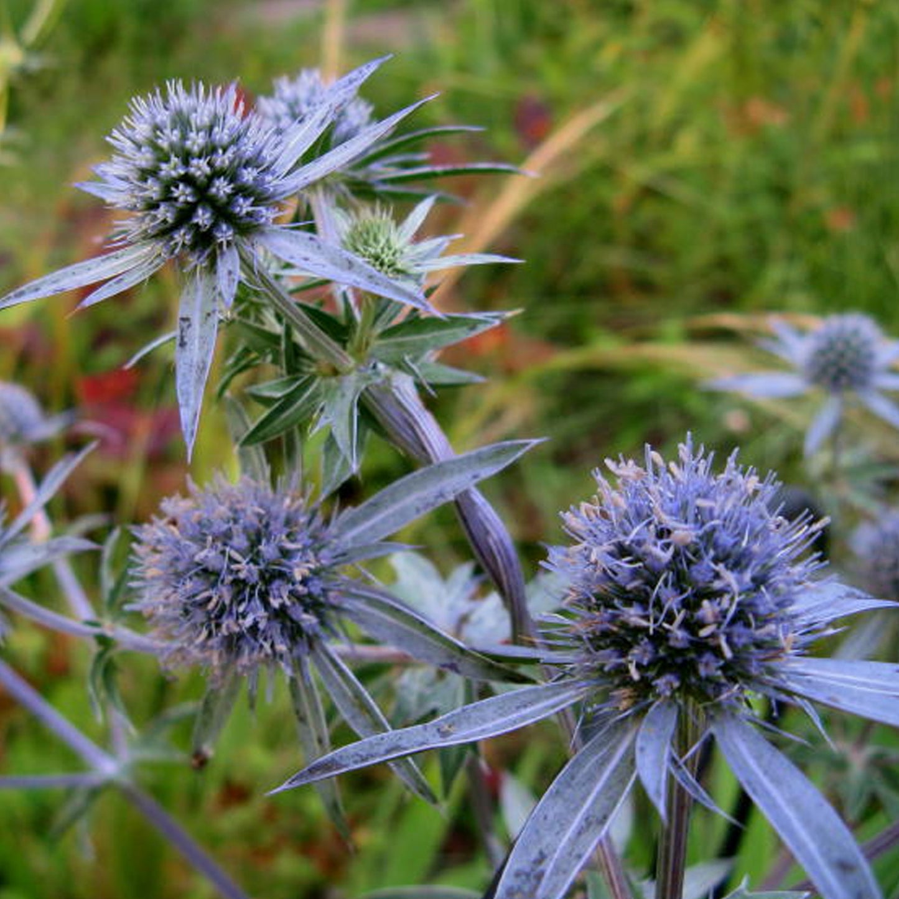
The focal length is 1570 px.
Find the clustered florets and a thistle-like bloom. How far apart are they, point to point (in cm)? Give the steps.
Clustered florets: at (680, 580), depth ≈ 12.2 cm
Thistle-like bloom: at (401, 246), depth ≈ 13.2 cm
Difference across the image ≈ 3.5 cm
Depth difference = 13.2 - 12.2 = 1.0 cm
Distance = sqrt(difference across the image^2 + depth difference^2) = sqrt(3.5^2 + 1.0^2) = 3.6 cm
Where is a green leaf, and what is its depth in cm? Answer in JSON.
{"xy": [422, 493], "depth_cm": 12.9}
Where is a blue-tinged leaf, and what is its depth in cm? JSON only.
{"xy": [447, 730], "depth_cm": 11.4}
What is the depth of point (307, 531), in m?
0.137
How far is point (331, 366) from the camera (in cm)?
13.2
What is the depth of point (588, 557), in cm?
12.4
